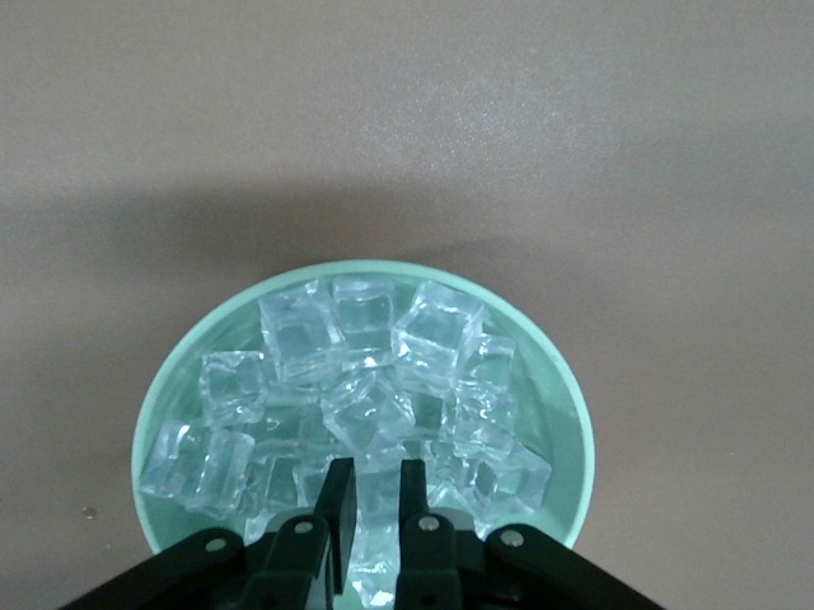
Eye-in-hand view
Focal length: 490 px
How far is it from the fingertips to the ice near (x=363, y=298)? Roughly 66 mm.
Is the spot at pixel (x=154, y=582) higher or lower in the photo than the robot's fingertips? Lower.
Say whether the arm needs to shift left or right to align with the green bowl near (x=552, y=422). Right.
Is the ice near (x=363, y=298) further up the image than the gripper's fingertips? Yes.
